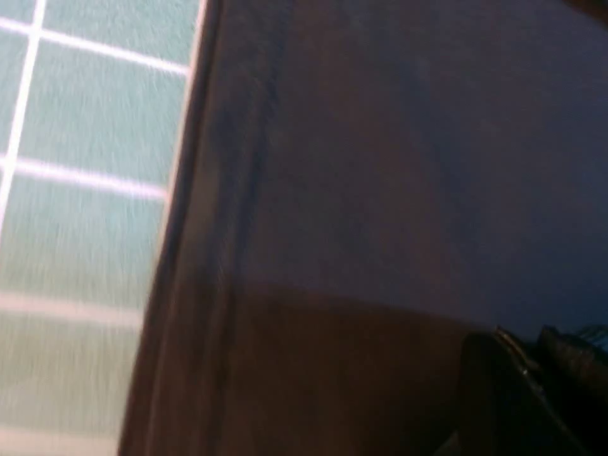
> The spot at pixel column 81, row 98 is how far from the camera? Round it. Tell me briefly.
About 7 inches.
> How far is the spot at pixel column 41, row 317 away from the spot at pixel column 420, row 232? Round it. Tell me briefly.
It's about 5 inches.
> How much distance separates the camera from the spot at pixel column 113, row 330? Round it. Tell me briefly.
I'd say 7 inches.
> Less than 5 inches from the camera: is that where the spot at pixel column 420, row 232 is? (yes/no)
No
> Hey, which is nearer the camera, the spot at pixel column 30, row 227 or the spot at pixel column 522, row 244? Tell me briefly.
The spot at pixel column 30, row 227.
